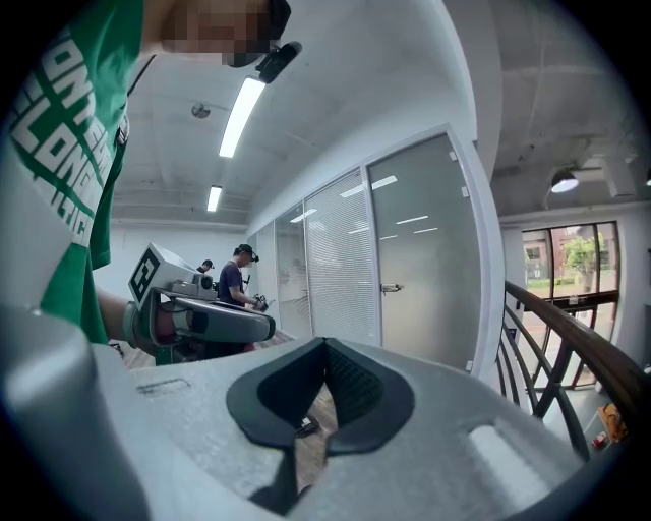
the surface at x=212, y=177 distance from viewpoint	2.84 metres
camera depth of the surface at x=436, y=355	1.06 metres
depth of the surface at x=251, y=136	2.06 metres
